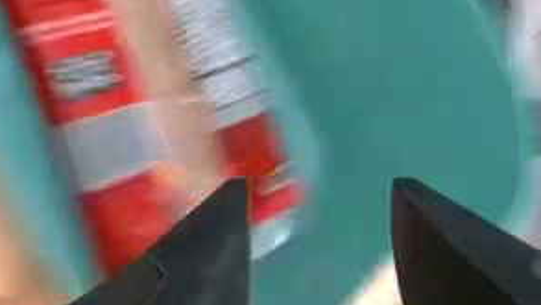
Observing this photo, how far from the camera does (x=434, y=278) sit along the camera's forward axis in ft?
0.284

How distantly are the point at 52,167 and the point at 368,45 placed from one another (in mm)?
157

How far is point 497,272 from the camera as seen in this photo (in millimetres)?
72

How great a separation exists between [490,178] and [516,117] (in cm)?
3.0

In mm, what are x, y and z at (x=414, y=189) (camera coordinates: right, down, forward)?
(24, 6, 101)

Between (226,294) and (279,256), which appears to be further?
(279,256)

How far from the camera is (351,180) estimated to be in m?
0.297

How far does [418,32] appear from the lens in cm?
27.5

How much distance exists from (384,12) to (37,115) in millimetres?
162

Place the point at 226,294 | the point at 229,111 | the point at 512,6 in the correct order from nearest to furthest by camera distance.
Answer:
the point at 226,294 → the point at 229,111 → the point at 512,6

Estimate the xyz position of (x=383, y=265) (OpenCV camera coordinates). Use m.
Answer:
(0.045, 0.044, 0.242)

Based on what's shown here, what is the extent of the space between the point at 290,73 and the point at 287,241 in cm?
8.8

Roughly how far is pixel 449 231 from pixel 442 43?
0.204 meters

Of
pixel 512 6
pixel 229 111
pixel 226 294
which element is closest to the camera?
pixel 226 294

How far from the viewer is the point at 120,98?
24.3 cm

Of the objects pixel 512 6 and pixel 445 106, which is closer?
pixel 445 106

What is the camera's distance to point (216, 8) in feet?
0.954

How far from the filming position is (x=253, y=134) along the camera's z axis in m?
0.280

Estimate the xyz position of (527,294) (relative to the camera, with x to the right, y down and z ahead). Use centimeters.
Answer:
(2.8, 1.5, 6.6)

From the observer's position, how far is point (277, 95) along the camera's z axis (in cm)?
30.8

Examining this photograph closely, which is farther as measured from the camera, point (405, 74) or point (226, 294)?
point (405, 74)

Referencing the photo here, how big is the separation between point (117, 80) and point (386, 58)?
0.129 m

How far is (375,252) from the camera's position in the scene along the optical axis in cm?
25.2
